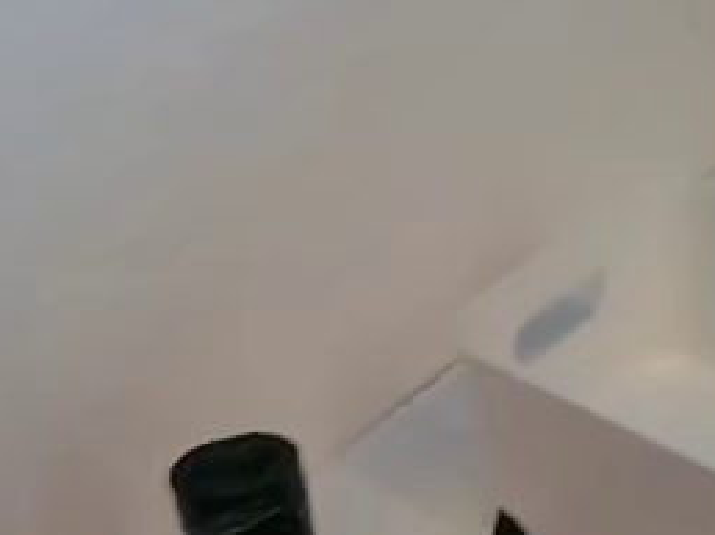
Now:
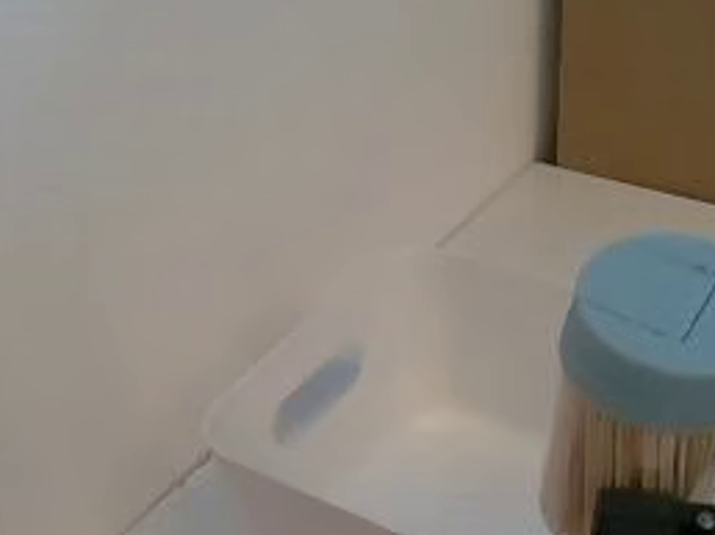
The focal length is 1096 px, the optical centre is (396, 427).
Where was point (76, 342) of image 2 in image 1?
[330, 242]
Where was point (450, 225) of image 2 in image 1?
[690, 180]
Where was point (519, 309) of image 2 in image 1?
out of view
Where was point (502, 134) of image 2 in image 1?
out of view
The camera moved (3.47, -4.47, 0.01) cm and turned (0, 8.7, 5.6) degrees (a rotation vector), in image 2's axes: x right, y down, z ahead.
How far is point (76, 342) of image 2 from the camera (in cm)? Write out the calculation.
In image 1: (330, 242)
Lens distortion: small
Corrected for the turn = (330, 242) rotated by (0, -8.7, -5.6) degrees = (142, 254)
Shift in y = 254 - 342 = -88 px
Pixels from centre = 254 - 427 = -173 px
Depth = (focal length × move down - pixels from centre × move ahead) / shift = (1096 × (-4.47) - (-173) × 0.01) / (-88) = (-4899.12 - (-1.73)) / (-88) = -4897.39 / (-88) = 55.7 cm
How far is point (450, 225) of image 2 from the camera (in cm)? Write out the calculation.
In image 1: (690, 180)
Lens distortion: small
Corrected for the turn = (690, 180) rotated by (0, -8.7, -5.6) degrees = (493, 168)
Shift in y = 168 - 225 = -57 px
Pixels from centre = 168 - 427 = -259 px
Depth = (focal length × move down - pixels from centre × move ahead) / shift = (1096 × (-4.47) - (-259) × 0.01) / (-57) = (-4899.12 - (-2.59)) / (-57) = -4896.53 / (-57) = 85.9 cm
